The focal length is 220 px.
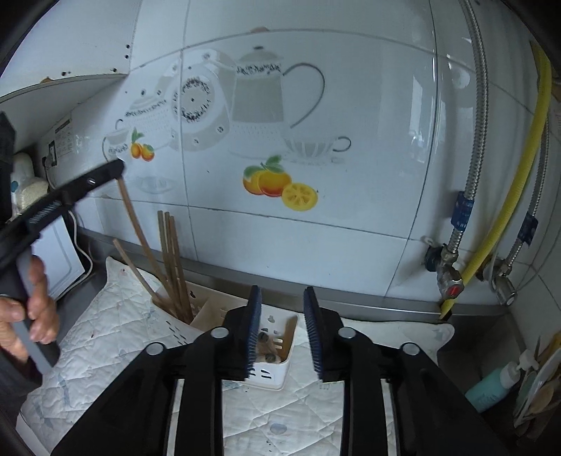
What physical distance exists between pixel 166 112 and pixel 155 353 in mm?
320

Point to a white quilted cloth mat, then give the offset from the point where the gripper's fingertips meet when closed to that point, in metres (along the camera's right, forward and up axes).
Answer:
(116,336), offset (-0.337, 0.186, -0.165)

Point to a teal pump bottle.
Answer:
(491, 389)

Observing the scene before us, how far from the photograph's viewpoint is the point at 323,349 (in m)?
0.074

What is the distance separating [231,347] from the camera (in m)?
0.076

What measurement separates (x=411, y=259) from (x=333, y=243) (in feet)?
0.393

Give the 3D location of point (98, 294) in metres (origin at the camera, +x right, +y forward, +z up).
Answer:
(-0.476, 0.404, -0.145)

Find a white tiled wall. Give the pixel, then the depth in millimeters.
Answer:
(350, 105), 198 millimeters

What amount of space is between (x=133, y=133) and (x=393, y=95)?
0.391 m

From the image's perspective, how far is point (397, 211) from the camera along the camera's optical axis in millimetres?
245

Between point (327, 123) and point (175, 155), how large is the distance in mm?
221

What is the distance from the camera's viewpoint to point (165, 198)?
326 mm

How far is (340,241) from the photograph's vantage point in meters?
0.287

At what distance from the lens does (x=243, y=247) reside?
0.334 metres

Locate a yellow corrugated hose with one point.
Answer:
(526, 168)

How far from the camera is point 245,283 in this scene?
0.342m

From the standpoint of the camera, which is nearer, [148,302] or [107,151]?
[107,151]

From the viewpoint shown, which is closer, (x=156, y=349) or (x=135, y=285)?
(x=156, y=349)

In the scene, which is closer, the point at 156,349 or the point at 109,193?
the point at 156,349

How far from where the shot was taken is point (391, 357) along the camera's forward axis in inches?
2.66

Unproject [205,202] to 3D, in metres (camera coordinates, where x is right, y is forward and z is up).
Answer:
(-0.111, 0.310, 0.054)
